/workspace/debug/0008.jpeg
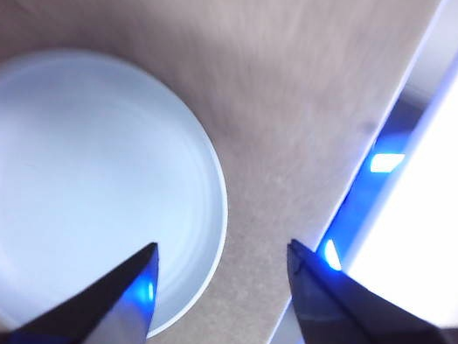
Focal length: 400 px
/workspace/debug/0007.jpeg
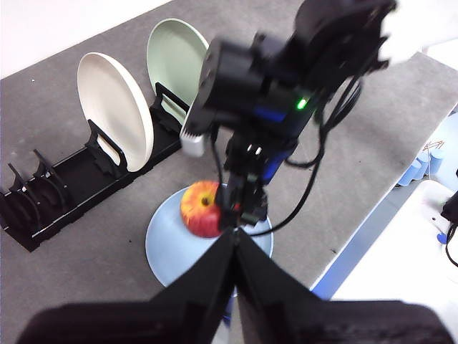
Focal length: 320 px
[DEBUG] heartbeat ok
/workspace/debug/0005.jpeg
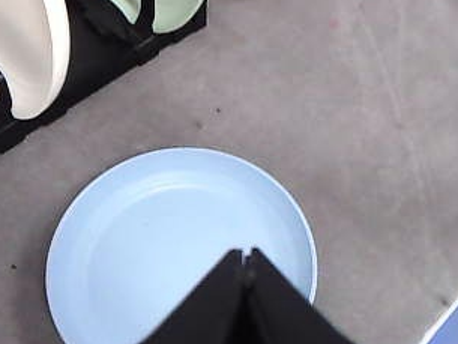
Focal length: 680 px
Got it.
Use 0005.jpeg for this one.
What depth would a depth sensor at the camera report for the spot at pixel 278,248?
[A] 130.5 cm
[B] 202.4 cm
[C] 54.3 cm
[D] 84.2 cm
C
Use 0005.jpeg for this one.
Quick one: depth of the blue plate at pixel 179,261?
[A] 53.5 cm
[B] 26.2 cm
A
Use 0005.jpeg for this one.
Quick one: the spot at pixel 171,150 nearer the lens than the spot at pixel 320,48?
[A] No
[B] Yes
B
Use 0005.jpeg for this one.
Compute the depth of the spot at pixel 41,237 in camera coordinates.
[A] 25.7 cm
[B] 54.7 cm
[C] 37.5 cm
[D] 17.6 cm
B
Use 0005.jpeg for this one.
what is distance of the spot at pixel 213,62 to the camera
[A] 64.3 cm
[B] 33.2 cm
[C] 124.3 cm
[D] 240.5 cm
A
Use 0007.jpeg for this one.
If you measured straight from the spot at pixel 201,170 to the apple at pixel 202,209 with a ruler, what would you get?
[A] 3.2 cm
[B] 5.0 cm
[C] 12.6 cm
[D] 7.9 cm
C
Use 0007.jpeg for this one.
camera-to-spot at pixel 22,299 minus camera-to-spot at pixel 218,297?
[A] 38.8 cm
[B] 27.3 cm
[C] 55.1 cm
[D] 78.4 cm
A
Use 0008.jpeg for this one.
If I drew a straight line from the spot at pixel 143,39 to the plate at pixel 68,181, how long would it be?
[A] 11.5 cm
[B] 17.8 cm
A
